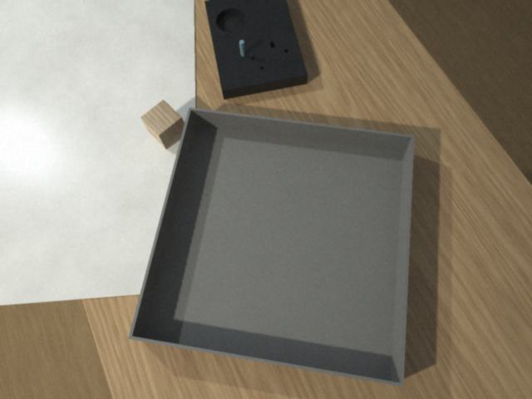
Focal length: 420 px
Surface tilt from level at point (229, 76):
0°
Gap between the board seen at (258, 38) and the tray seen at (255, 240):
1.6 inches
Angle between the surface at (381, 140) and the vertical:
0°
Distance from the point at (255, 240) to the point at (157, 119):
7.2 inches
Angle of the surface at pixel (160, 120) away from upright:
90°
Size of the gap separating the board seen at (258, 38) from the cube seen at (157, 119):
2.5 inches
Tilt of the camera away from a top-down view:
21°
